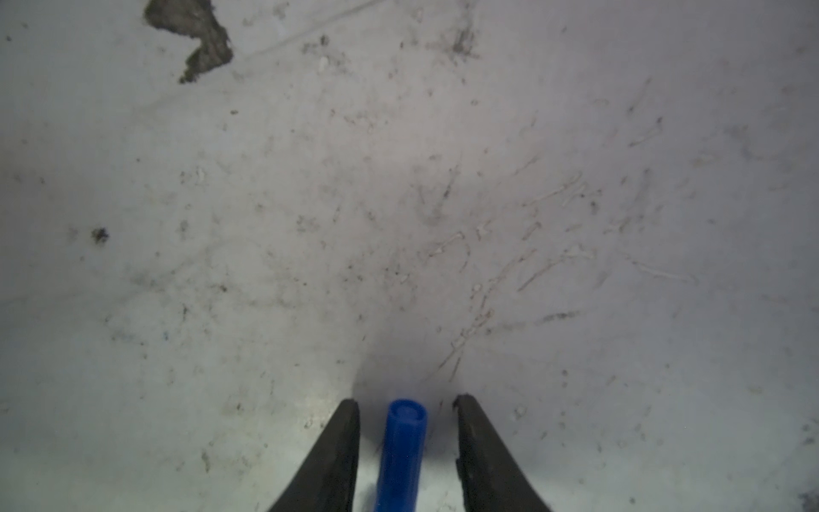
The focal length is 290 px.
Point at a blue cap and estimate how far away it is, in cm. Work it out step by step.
Location: (401, 448)
Endpoints: (381, 454), (422, 459)
Apparent span = sqrt((422 - 381)^2 + (459 - 454)^2) = 41 px
True span: about 1.3 cm
Distance from the camera = focal length * true span / apparent span = 290 * 1.3 / 41 = 9.2 cm
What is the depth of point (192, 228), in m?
0.097
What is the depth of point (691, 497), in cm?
9.5
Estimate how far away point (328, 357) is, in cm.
9.8
